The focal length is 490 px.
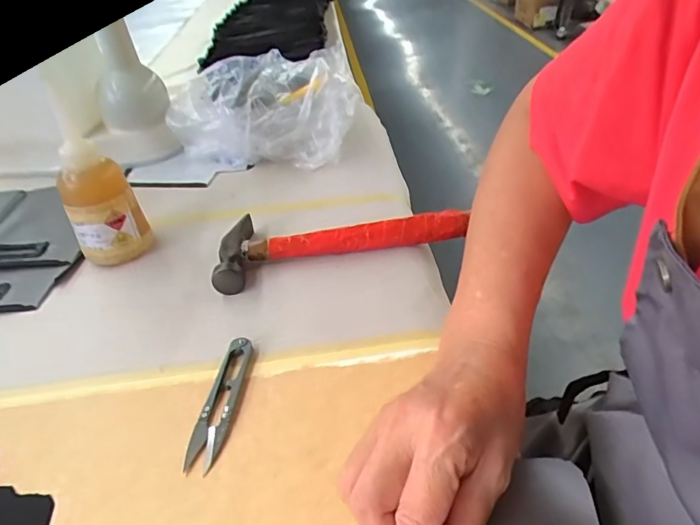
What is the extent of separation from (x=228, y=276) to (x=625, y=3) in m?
0.337

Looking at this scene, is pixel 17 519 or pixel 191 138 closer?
pixel 17 519

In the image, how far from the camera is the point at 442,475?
230mm

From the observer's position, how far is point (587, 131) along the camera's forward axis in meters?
0.304

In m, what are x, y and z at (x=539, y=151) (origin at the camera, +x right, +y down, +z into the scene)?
(0.136, -0.080, 0.352)

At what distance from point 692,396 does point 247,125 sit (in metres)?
0.506

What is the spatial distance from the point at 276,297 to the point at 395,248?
0.122m

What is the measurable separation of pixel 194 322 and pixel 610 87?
0.353 m

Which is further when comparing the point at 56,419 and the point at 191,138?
the point at 191,138

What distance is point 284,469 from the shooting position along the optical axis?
304 millimetres

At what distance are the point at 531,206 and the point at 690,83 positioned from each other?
0.129 m

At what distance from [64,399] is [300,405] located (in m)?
0.175

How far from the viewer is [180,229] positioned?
52.5 centimetres

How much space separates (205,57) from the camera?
103.6cm

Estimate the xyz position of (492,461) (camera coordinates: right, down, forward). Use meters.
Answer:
(0.073, 0.102, 0.252)

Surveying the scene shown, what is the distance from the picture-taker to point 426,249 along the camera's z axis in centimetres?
46.6

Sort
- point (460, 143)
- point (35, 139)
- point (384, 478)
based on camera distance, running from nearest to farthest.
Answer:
point (384, 478)
point (35, 139)
point (460, 143)

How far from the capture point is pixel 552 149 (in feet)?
1.119

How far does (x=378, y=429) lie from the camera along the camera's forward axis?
26.2cm

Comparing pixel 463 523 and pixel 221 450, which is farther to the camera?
pixel 221 450

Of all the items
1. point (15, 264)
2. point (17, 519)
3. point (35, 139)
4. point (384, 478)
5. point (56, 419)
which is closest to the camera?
point (384, 478)

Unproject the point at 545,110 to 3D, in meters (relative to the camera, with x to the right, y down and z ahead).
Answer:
(0.140, -0.109, 0.351)

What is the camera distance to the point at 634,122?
10.67 inches
